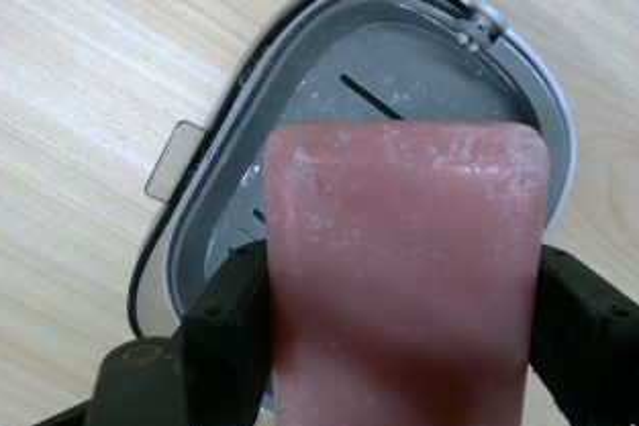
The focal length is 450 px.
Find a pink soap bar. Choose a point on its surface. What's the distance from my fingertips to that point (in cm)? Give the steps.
Where the fingertips would meet: at (393, 270), depth ≈ 11.2 cm
Pink soap bar: at (405, 200), depth ≈ 7.4 cm
Forward = object depth - fingertip depth = 7.4 - 11.2 = -3.8 cm
Right of the fingertips ≈ -0.1 cm
Down from the fingertips ≈ -1.4 cm
Distance = sqrt(forward^2 + right^2 + down^2) = sqrt((-3.8)^2 + (-0.1)^2 + (-1.4)^2) = 4.1 cm
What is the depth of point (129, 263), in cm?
18.7
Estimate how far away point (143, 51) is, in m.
0.158
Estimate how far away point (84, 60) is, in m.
0.160
